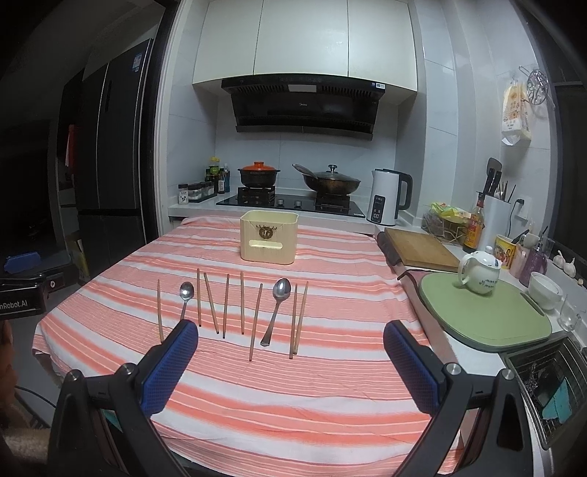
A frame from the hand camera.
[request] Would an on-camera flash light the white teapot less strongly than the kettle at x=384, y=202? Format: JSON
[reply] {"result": "no"}
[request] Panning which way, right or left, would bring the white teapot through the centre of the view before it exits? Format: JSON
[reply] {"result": "right"}
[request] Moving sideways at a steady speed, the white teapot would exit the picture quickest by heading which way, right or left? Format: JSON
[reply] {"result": "right"}
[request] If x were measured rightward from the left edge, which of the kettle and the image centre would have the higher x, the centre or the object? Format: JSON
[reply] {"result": "the object"}
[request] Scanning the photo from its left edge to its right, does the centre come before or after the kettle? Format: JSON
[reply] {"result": "before"}
